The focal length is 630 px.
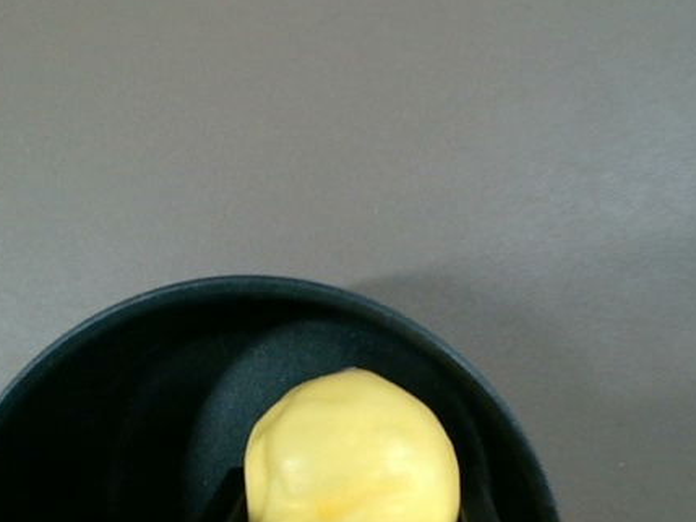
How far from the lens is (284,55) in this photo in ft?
0.86

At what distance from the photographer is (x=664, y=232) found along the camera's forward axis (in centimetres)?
24.2

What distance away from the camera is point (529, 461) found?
16.0 cm

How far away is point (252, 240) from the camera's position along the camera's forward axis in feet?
0.84

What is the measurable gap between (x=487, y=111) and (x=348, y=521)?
18.0 centimetres

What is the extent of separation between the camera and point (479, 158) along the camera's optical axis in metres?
0.25

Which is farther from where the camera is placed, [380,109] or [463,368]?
[380,109]

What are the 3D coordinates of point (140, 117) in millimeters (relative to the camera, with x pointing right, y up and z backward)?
(-85, 59, -266)

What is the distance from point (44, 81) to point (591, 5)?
0.751ft

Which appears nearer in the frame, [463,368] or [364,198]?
[463,368]

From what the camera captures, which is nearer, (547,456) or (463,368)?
(463,368)

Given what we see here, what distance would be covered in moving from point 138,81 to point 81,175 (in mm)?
45

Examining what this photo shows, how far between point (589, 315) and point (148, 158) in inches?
7.45

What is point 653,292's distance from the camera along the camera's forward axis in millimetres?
240

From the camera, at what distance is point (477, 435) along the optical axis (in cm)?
18.2

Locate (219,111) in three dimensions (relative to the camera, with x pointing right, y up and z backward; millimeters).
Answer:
(-52, 61, -262)

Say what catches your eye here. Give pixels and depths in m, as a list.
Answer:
- potato (348,517): 0.125 m

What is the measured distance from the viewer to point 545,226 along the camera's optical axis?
24.6 cm
